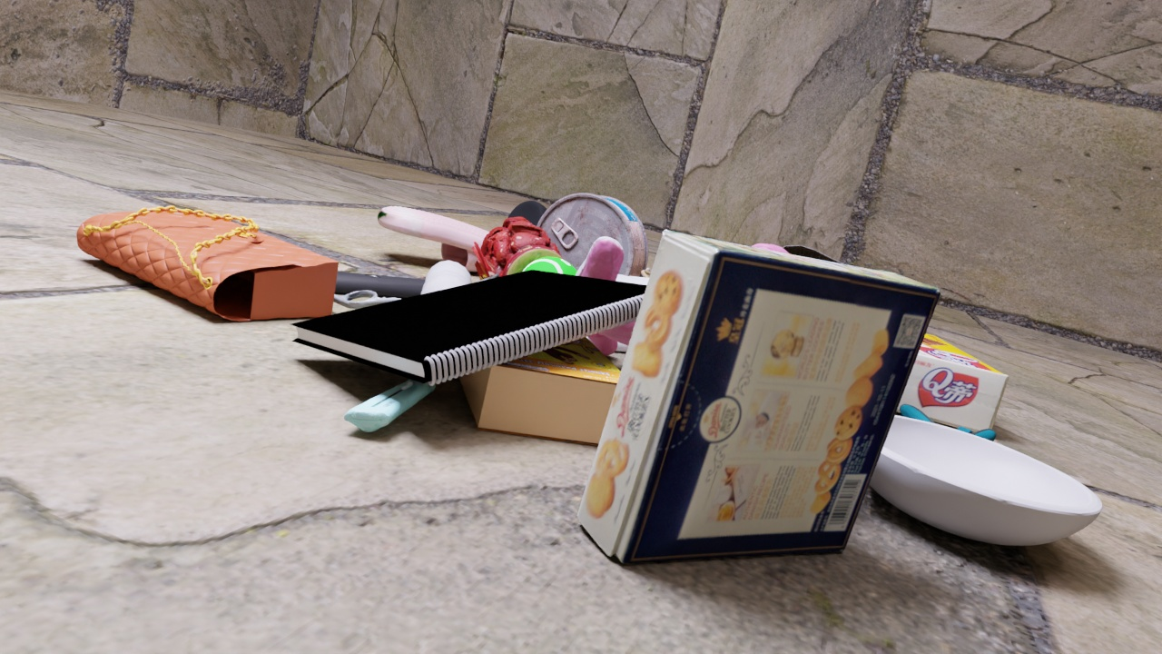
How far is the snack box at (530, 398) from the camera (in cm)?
54.7
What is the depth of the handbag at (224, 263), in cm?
64.1
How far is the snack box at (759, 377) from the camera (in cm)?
39.0
